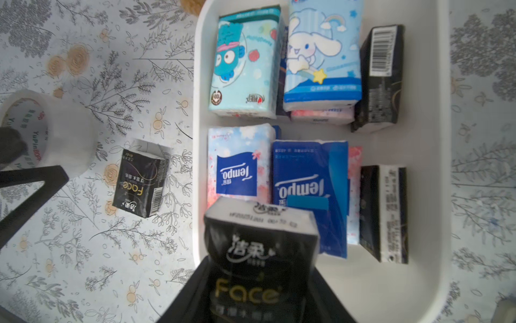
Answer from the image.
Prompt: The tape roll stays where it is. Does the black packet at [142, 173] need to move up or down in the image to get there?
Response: up

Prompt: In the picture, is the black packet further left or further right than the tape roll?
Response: right

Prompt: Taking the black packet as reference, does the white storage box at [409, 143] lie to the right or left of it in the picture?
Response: right

